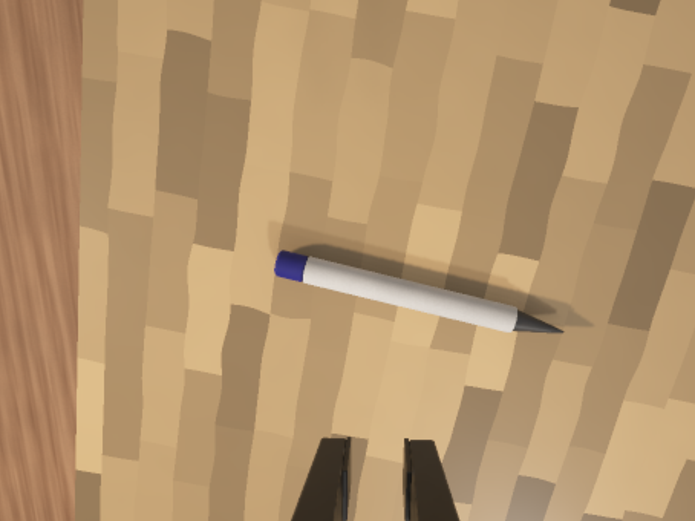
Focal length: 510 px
Operator: Should the jaws be shifted right to match up with the marker at pixel (407, 293)? Reply YES or NO.
Robot: YES
Operator: Tell me whether the spot at (236, 356) is left or right of the end effector.
Robot: The answer is left.
Operator: Please say if the spot at (440, 115) is on the left or right of the tool.
Robot: Right for the spot at (440, 115).
Operator: What advance is still needed to bring the fingertips level with the marker at pixel (407, 293)?
Robot: Something like 9.5 cm.
Operator: Vertically, in the tool's frame, how far is it from the tool tip's line to the marker at pixel (407, 293)?
Robot: 2.2 cm up in the tool frame.
